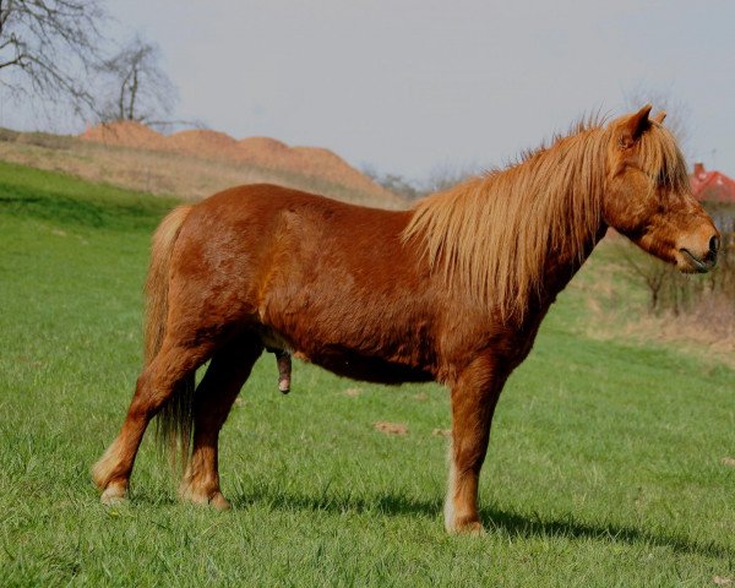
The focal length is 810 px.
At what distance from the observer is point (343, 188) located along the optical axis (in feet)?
196

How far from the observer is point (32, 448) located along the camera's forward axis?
5309 mm

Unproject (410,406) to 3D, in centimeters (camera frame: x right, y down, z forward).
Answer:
(55, 142, 1023)

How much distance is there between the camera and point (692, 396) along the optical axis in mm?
15758

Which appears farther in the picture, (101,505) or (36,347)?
(36,347)

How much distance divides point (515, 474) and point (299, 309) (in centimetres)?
344

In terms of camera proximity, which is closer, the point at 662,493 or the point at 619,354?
the point at 662,493

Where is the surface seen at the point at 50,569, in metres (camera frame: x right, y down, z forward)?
(-1.33, 1.16, 3.40)

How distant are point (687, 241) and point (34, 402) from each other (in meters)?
5.62

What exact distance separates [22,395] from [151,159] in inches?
1814

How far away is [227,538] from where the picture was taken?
411 cm

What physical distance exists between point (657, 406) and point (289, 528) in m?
10.5

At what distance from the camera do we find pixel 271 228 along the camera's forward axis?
5121mm

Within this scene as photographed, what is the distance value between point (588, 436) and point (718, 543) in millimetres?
4044

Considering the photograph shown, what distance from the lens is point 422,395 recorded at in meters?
11.2

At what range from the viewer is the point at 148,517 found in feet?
14.2

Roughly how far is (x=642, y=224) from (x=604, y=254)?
1290 inches

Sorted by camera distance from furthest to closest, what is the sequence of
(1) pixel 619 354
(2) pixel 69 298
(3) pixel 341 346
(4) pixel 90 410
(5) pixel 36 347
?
(1) pixel 619 354
(2) pixel 69 298
(5) pixel 36 347
(4) pixel 90 410
(3) pixel 341 346

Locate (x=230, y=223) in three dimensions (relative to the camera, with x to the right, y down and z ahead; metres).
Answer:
(-0.86, -0.45, 5.12)

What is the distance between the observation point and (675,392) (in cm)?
1589

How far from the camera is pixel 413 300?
4.98 metres

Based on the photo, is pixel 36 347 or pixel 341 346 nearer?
pixel 341 346

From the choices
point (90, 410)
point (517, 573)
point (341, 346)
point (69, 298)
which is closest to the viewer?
point (517, 573)
